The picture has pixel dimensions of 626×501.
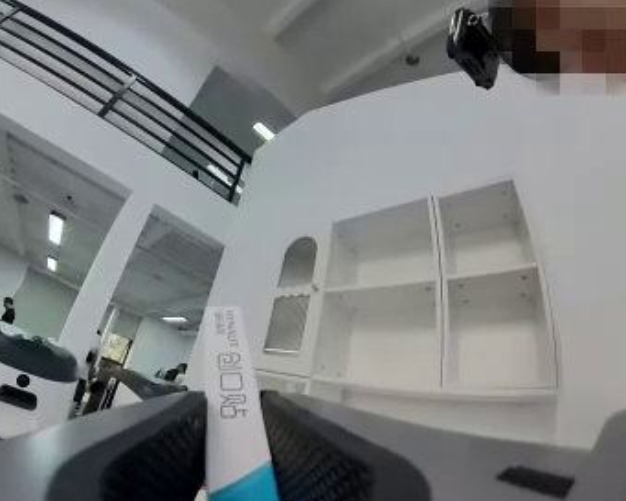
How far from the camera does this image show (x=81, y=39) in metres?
1.642

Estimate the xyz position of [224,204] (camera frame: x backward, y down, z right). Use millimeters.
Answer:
(-2452, -435, -797)

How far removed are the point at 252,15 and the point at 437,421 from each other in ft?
16.833

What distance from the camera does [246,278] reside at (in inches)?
76.70

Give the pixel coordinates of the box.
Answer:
(235, 500)

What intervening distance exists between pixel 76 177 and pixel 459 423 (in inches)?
126.36

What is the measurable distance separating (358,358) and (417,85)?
1.718m

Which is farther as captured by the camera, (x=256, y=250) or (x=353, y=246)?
(x=256, y=250)

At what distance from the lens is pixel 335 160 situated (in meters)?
1.943

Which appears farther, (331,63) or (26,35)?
(331,63)

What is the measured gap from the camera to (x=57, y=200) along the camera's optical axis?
2294 millimetres

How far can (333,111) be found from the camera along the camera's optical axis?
2.279 meters

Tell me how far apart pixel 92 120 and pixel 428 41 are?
444.1 centimetres

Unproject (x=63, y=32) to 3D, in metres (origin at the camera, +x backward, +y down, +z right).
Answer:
(-1.502, -2.163, -2.140)

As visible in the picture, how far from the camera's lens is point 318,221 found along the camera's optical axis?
5.769 feet

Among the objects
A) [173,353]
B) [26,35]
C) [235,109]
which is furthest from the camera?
[173,353]

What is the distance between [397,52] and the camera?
3785 mm

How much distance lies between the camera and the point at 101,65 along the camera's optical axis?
6.083 feet
